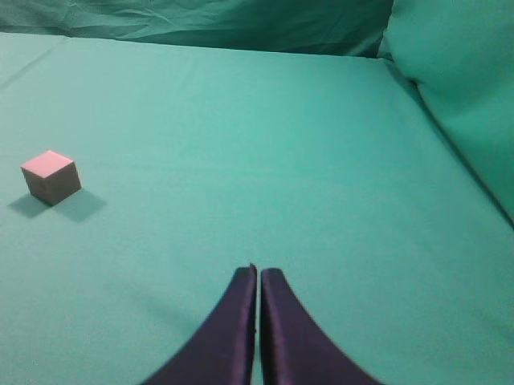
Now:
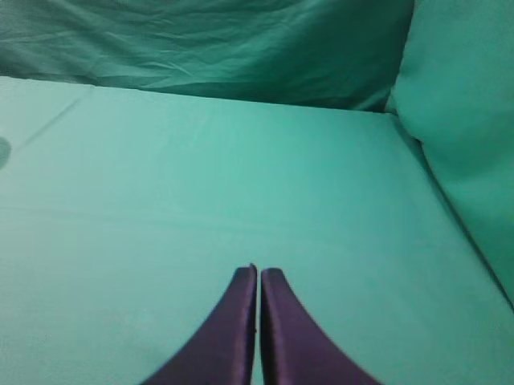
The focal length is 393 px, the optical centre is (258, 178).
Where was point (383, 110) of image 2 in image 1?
[376, 55]
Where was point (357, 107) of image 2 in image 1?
[349, 53]
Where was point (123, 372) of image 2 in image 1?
[109, 310]
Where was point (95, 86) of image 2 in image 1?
[69, 37]
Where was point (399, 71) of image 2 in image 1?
[391, 12]
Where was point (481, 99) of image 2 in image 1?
[483, 21]
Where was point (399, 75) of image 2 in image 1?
[391, 16]
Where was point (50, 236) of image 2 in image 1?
[23, 181]
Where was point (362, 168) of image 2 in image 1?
[356, 109]
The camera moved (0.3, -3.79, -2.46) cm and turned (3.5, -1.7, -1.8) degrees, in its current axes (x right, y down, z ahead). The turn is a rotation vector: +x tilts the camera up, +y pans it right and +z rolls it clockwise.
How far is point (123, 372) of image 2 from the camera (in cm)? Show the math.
Same point in image 1: (109, 310)
Lens distortion: small
Corrected for the turn = (109, 310) rotated by (-3.5, 1.7, 1.8) degrees = (115, 331)
Shift in y = 331 - 372 = -41 px
Pixels from centre = 331 - 178 = 153 px
Depth = (focal length * move down - pixels from centre * move ahead) / shift = (393 * (-3.79) - 153 * (-2.46)) / (-41) = (-1489.47 - (-376.38)) / (-41) = -1113.09 / (-41) = 27.1 cm
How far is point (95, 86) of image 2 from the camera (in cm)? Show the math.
Same point in image 1: (69, 37)
Lens distortion: small
Corrected for the turn = (69, 37) rotated by (-3.5, 1.7, 1.8) degrees = (91, 60)
Shift in y = 60 - 86 = -26 px
Pixels from centre = 60 - 178 = -118 px
Depth = (focal length * move down - pixels from centre * move ahead) / shift = (393 * (-3.79) - (-118) * (-2.46)) / (-26) = (-1489.47 - 290.28) / (-26) = -1779.75 / (-26) = 68.5 cm
